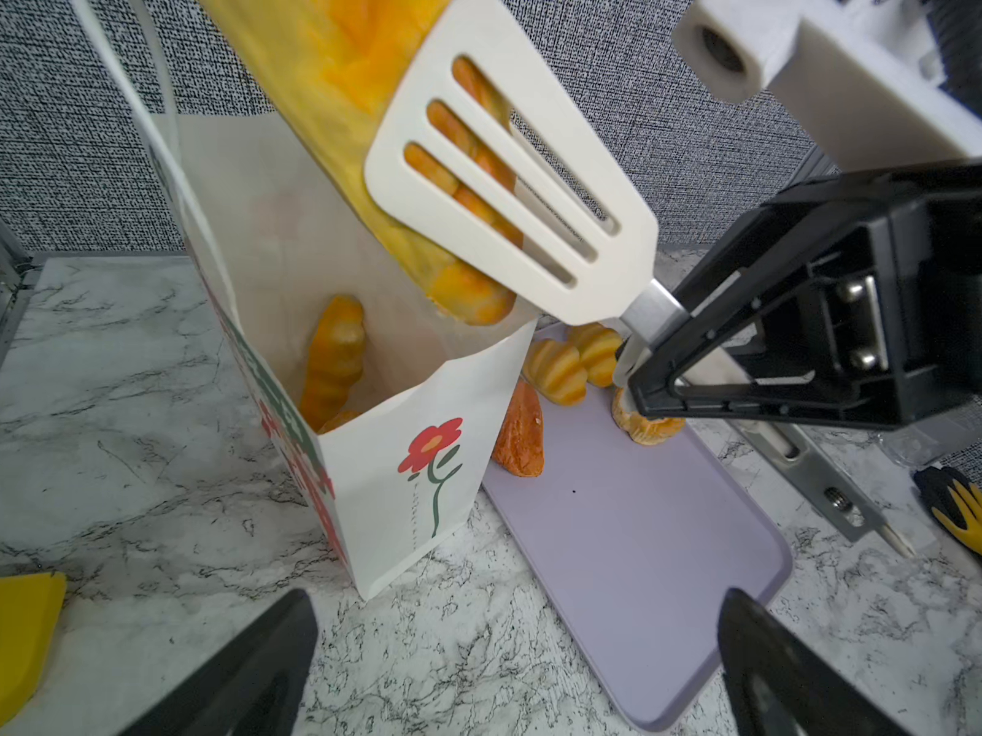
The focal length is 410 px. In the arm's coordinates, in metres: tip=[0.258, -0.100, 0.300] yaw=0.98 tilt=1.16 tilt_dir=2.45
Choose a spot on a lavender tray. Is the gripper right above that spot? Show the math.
Lavender tray: at (636, 525)
Spot straight below the gripper: (422, 698)
Gap right in the picture ≈ 0.205 m
Gap up in the picture ≈ 0.140 m
Picture right, in the arm's axes = (cos(yaw), sin(yaw)) = (cos(0.98), sin(0.98)) = (0.557, 0.830)
Picture up, in the arm's axes = (-sin(yaw), cos(yaw)) = (-0.830, 0.557)
Move = gap right · picture right + gap up · picture up = 0.205 · (0.557, 0.830) + 0.140 · (-0.830, 0.557) = (-0.002, 0.248) m
New position = tip + move = (0.258, -0.100) + (-0.002, 0.248) = (0.256, 0.148) m
Distance to move = √((-0.002)² + 0.248²) = 0.248 m
Lined up (within 0.02 m)? 0.248 ≥ 0.02, so no
